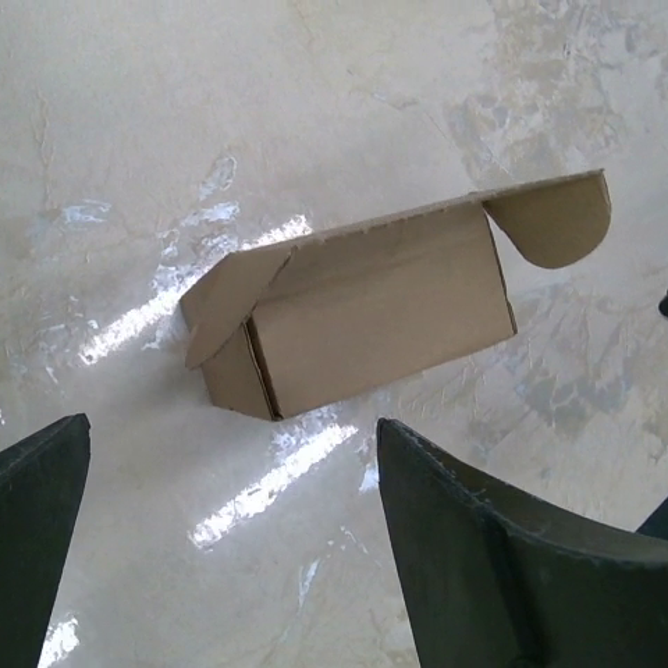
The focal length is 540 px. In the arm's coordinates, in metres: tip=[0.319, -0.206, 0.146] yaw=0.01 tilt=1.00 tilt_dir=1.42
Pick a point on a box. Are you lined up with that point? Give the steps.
Box: pixel (302, 323)
Spot straight below the gripper: (179, 423)
Offset right in the picture ≈ 0.031 m
Offset up in the picture ≈ 0.035 m
Picture right, in the arm's axes = (cos(yaw), sin(yaw)) = (cos(0.01), sin(0.01)) = (1.000, 0.010)
Picture up, in the arm's axes = (-sin(yaw), cos(yaw)) = (-0.010, 1.000)
Move = offset right · picture right + offset up · picture up = 0.031 · (1.000, 0.010) + 0.035 · (-0.010, 1.000) = (0.031, 0.035) m
Target = tip + move = (0.319, -0.206) + (0.031, 0.035) = (0.350, -0.171) m
Distance to move = √(0.031² + 0.035²) = 0.047 m
Lined up (within 0.02 m)? 0.047 ≥ 0.02, so no
